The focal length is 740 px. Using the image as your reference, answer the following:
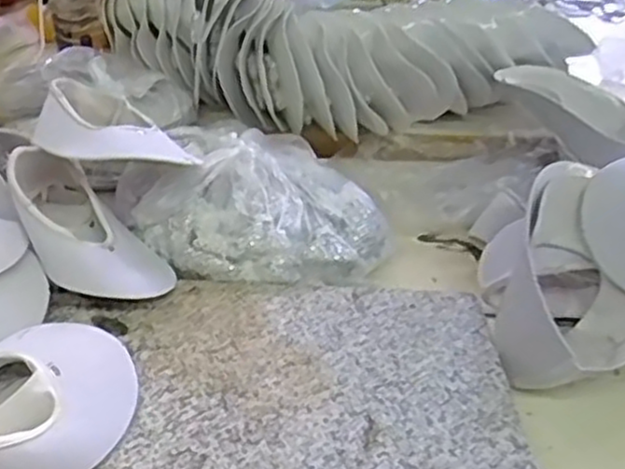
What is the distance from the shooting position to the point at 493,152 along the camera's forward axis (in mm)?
768

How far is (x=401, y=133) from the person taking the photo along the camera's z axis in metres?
0.784

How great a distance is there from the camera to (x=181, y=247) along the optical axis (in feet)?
1.913

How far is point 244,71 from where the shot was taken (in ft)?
2.386

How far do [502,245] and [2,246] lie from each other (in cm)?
36.1

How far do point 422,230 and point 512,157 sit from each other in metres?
0.150

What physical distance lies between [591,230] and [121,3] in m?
0.533

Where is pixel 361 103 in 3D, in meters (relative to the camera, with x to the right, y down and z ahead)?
(0.040, -0.121, 0.711)

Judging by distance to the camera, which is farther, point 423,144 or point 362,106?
point 423,144

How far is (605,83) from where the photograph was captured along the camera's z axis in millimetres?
891

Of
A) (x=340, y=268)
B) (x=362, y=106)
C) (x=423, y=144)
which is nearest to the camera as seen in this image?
(x=340, y=268)

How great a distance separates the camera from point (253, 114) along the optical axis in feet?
2.397

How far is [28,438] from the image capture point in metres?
0.400

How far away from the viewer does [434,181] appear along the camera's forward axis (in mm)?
704

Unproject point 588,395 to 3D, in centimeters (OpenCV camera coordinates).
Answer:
(18.1, 11.1, 55.3)

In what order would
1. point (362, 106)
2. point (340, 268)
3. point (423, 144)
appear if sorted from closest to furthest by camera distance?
1. point (340, 268)
2. point (362, 106)
3. point (423, 144)

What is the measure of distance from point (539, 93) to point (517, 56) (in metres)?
0.088

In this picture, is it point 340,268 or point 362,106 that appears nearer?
point 340,268

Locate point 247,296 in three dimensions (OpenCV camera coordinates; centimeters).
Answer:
(-5.1, 4.7, 56.1)

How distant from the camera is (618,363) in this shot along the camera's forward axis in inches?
21.59

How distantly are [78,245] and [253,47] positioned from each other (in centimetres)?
30.2

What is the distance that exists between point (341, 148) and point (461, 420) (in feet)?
1.136

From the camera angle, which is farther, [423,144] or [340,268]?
[423,144]
